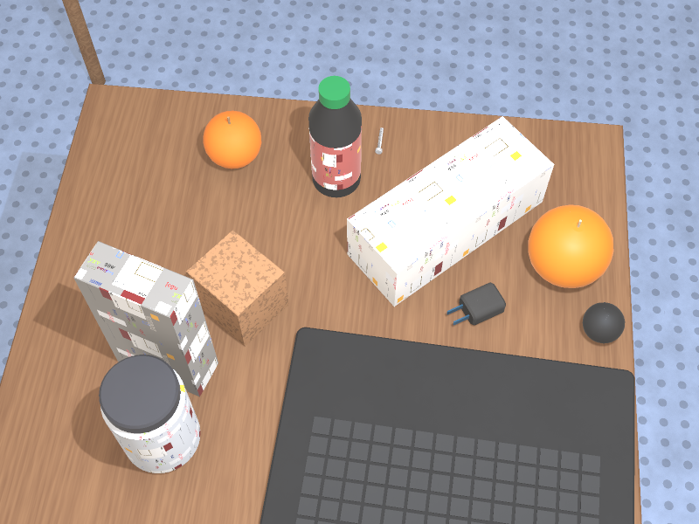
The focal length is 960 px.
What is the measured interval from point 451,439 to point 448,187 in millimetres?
246

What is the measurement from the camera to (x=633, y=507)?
85.4 cm

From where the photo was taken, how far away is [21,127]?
76.17 inches

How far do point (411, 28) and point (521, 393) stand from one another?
131.2 cm

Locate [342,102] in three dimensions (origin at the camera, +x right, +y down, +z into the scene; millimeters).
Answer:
(-6, -150, 910)

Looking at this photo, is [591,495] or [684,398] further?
[684,398]

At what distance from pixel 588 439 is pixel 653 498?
766mm

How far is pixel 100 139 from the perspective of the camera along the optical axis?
3.500 feet

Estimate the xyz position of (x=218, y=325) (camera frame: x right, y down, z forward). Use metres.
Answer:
(-0.130, 0.063, 0.955)

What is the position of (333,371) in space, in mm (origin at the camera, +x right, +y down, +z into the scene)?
(-15, 104, 918)

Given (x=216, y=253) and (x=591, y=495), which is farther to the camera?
(x=216, y=253)

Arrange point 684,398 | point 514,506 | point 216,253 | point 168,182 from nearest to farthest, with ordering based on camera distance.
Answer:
point 514,506
point 216,253
point 168,182
point 684,398

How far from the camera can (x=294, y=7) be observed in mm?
2091

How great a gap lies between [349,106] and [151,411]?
347mm

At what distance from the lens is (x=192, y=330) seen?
0.829 meters

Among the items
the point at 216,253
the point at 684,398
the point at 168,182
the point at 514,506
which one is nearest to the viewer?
the point at 514,506

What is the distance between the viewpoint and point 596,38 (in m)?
2.046

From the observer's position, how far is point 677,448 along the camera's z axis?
63.24 inches

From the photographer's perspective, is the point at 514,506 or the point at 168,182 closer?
the point at 514,506

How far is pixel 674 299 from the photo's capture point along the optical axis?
1742 mm

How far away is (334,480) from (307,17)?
1414 millimetres

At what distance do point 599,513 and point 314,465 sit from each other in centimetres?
25.7

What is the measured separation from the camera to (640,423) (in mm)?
1628
